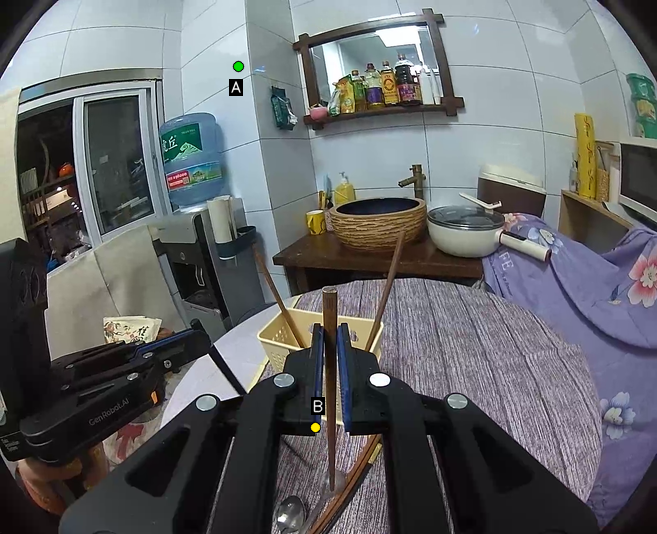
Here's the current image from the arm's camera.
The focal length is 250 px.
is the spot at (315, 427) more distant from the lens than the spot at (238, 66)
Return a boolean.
false
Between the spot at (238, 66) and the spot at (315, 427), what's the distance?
Somewhere around 47.5 inches.
